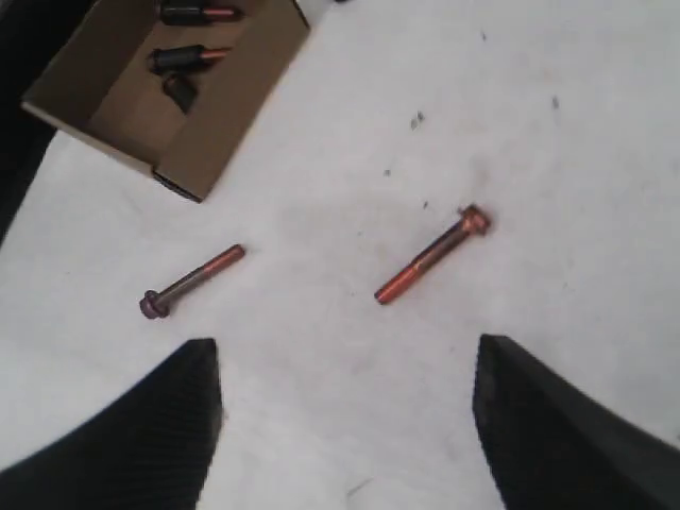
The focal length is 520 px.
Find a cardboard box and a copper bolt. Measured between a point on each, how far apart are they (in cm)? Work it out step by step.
Cardboard box: at (98, 92), depth ≈ 41.5 cm
Copper bolt: at (475, 222), depth ≈ 27.8 cm
Gap in the image plane ≈ 28.1 cm
Depth gap = 41.5 - 27.8 = 13.7 cm
Distance = √(gap in the image plane² + depth gap²) = √(28.1² + 13.7²) = 31.3 cm
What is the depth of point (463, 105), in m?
0.314
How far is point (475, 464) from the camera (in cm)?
24.8
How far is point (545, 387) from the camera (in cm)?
9.1
